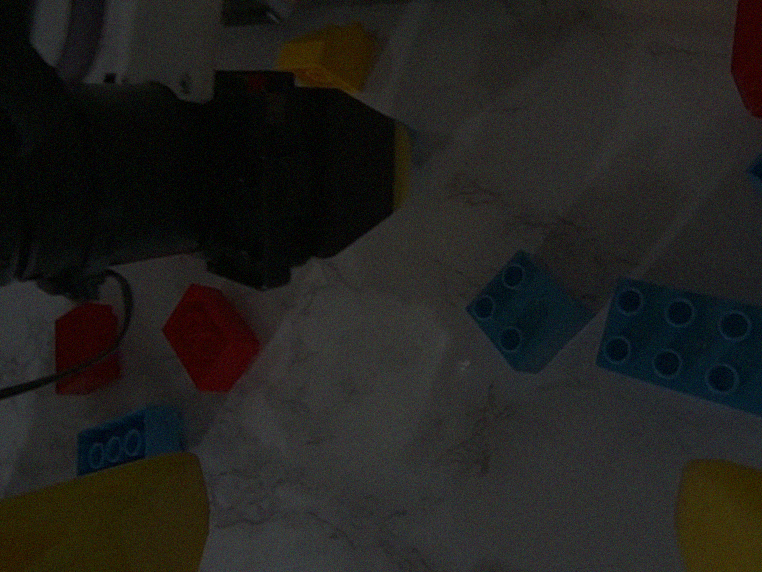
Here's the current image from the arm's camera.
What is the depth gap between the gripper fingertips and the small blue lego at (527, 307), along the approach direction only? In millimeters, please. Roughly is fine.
Around 130 millimeters.

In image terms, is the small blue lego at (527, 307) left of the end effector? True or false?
False.

